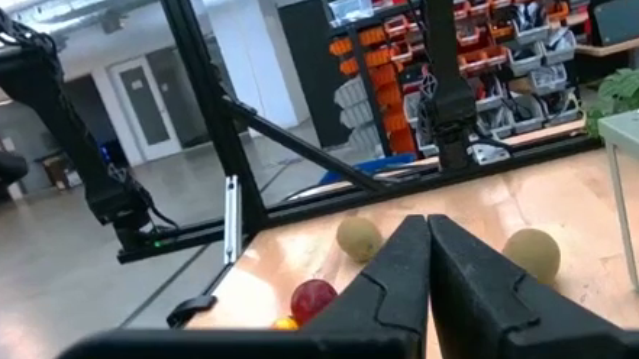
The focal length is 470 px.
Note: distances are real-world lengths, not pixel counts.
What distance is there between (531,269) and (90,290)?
348.2 centimetres

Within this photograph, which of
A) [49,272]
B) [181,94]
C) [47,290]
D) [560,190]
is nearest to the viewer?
[560,190]

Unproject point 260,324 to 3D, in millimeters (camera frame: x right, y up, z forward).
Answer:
(-63, -159, 534)

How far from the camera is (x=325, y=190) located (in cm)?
88.7

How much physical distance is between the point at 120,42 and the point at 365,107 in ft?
10.710

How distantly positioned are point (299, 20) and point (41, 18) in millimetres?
2791

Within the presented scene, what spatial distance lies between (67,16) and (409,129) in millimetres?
4025

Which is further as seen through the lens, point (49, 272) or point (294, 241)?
point (49, 272)

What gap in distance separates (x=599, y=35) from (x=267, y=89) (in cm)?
369.3

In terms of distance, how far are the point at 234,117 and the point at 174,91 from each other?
455.2 cm

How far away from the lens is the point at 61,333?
284.8 centimetres

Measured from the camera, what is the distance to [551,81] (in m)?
2.124

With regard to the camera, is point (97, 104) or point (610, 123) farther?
point (97, 104)

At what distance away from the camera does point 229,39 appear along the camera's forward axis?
5144 mm

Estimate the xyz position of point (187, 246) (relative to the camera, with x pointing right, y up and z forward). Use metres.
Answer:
(-0.233, -0.120, 0.888)

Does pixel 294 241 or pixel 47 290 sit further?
pixel 47 290

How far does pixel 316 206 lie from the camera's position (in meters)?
0.820

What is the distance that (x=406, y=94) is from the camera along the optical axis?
2686mm

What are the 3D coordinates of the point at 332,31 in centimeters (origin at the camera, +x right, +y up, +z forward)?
(8.5, 90.0, 281.0)

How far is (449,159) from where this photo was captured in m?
0.745

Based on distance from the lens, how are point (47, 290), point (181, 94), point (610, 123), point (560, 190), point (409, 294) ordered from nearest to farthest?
1. point (409, 294)
2. point (610, 123)
3. point (560, 190)
4. point (47, 290)
5. point (181, 94)

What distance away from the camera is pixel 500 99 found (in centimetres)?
223.6

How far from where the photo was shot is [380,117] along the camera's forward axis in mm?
2807
